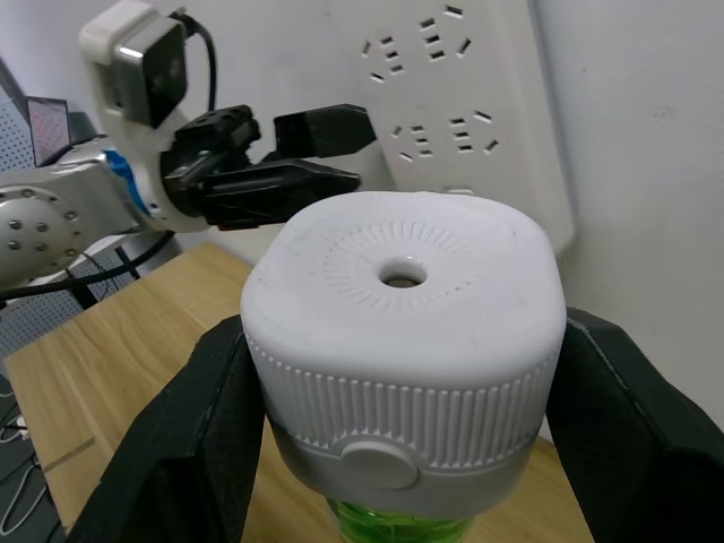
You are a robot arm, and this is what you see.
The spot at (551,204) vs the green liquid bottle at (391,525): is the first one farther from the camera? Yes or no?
Yes.

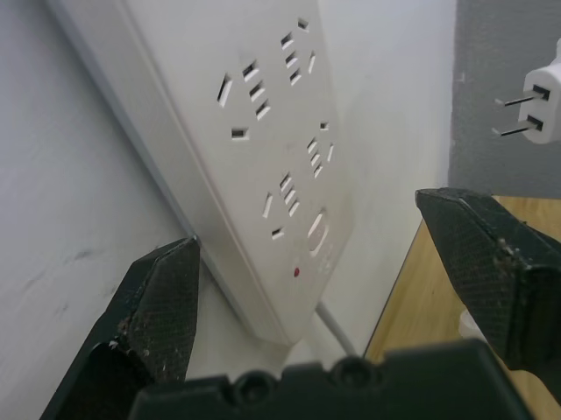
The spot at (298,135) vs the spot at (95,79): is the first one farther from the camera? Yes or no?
Yes.

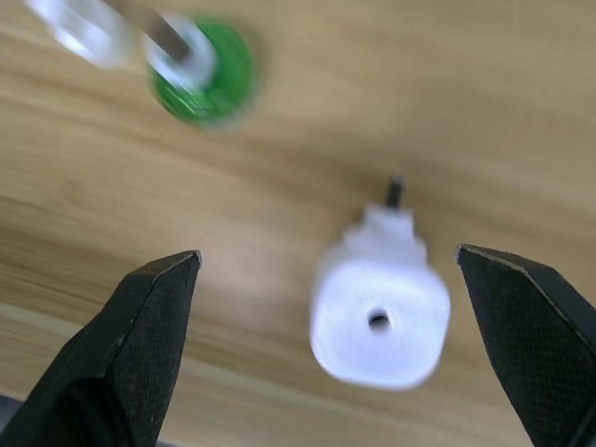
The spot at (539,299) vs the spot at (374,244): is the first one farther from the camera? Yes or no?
No.

